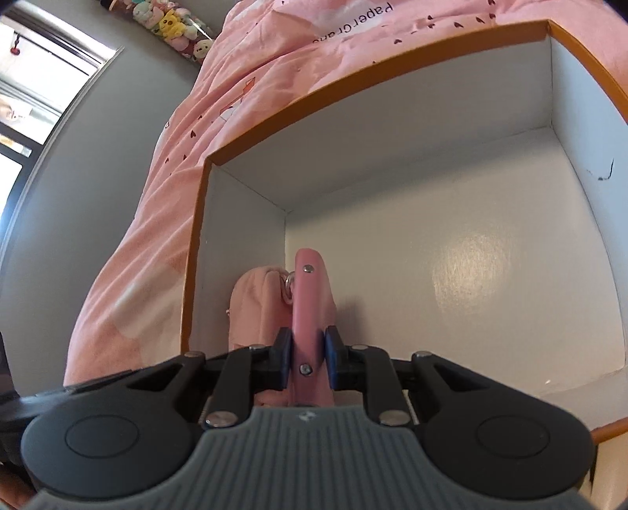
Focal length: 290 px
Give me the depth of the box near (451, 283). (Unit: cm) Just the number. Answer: 19.6
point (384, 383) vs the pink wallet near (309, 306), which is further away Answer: pink wallet near (309, 306)
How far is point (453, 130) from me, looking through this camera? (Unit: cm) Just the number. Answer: 19.7
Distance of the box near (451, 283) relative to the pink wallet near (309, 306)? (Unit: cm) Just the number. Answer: 12.0
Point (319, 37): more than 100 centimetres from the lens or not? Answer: no
